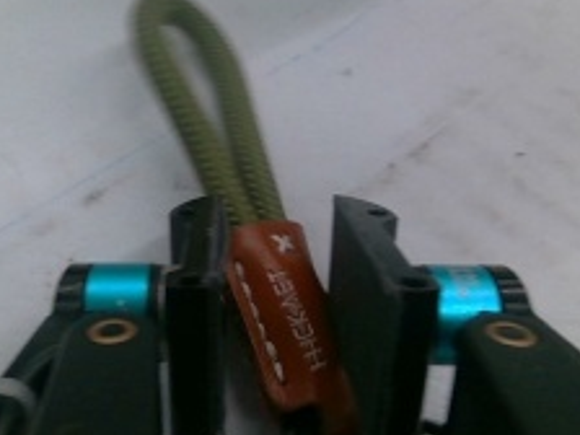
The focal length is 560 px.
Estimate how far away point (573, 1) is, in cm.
15.9
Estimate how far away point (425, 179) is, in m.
0.129
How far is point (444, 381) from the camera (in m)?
0.095
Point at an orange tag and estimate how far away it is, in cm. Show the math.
Pixel: (278, 293)
Edges: (252, 345), (326, 322)
Apparent size = sqrt((326 - 252)**2 + (345 - 322)**2) = 77 px
Physical size ~ 1.3 cm
Distance = focal length * physical size / apparent size = 560 * 1.3 / 77 = 9.5 cm
